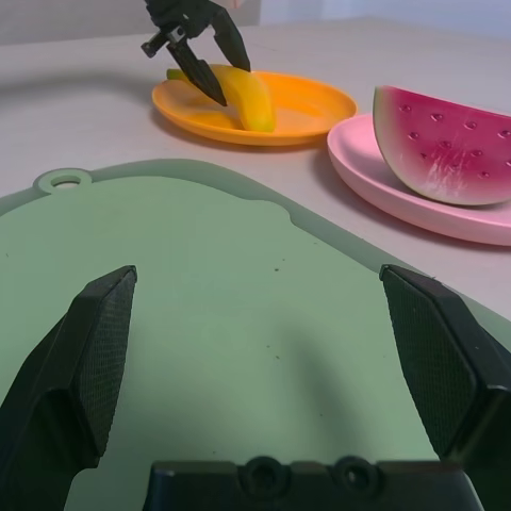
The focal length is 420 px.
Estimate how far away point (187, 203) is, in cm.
28.0
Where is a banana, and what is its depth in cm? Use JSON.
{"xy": [245, 91], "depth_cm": 37.2}
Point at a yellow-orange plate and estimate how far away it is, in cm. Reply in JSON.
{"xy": [309, 105], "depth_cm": 44.3}
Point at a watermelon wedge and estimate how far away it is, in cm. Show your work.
Pixel: (462, 154)
Opposite edges: (454, 203), (477, 109)
Size in the image = √((477 - 454)² + (203 - 109)²) = 97 px
True size ≈ 5.8 cm
Distance = focal length × true size / size in the image = 420 × 5.8 / 97 = 25.1 cm
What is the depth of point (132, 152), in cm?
34.2
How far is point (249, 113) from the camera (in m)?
0.364
